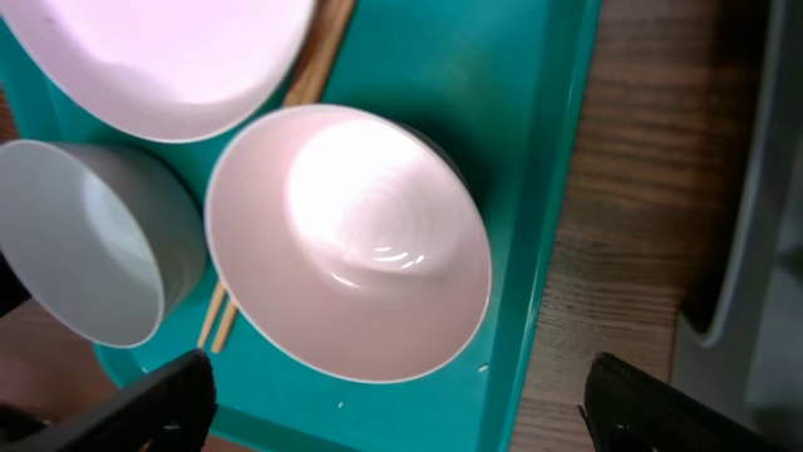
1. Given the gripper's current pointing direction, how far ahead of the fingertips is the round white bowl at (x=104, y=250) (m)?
Around 0.156 metres forward.
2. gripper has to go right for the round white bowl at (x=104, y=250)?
No.
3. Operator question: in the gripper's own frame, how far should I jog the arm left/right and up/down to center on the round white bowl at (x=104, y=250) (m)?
Move the gripper 0.190 metres left and 0.052 metres down.
